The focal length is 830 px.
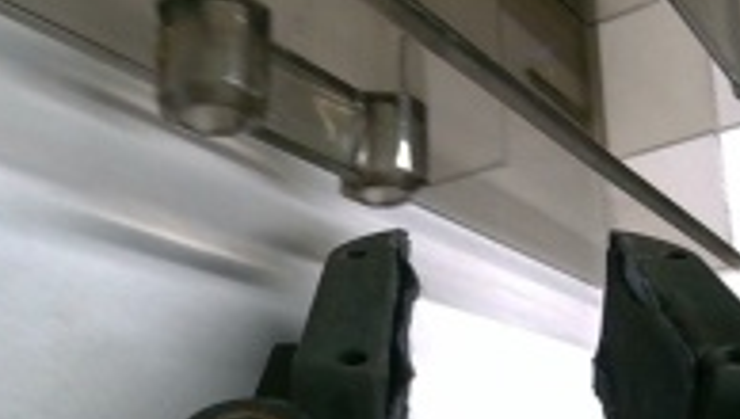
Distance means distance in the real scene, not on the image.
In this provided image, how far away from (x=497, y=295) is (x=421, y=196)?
0.03 metres

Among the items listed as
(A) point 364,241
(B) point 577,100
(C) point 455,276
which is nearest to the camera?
(A) point 364,241

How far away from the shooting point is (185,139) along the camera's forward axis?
0.330 feet

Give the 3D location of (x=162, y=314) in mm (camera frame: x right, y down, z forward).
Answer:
(-22, 12, 92)

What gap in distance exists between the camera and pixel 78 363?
0.08m

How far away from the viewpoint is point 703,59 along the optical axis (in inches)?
6.19

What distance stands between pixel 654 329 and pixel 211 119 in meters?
0.05

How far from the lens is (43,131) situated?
0.09 meters

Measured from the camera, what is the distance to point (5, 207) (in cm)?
8.2

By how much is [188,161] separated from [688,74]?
4.19 inches

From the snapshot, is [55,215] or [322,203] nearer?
[55,215]

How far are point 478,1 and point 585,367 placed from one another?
3.03 inches

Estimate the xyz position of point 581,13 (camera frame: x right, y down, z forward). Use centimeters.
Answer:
(3.7, -3.4, 14.5)

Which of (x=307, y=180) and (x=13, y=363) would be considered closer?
(x=13, y=363)

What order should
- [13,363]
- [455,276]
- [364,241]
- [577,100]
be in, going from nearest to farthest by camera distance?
[13,363] < [364,241] < [455,276] < [577,100]

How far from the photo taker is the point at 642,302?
0.08 meters

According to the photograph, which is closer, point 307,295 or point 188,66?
point 188,66

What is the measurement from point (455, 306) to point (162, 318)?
0.06 m

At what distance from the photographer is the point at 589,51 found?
0.508 feet

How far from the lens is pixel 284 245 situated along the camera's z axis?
10.9 cm

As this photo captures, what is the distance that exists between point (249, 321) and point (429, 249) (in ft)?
0.14

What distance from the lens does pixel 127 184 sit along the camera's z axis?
93 mm

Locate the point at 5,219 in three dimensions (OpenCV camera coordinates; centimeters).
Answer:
(-3.4, 0.1, 8.1)
